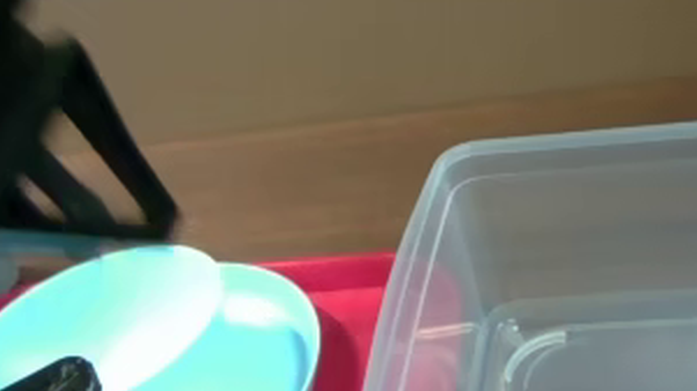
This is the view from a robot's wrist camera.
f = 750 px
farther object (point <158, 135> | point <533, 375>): point <158, 135>
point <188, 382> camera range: 349mm
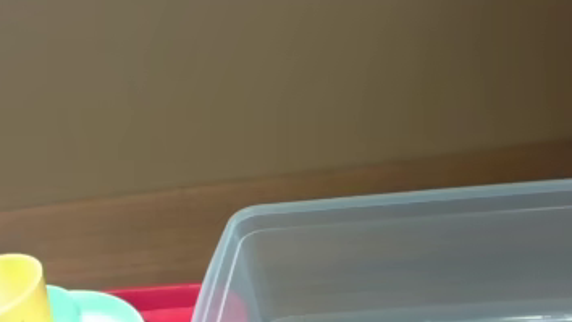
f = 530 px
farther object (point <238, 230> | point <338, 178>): point <338, 178>
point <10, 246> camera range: 543mm
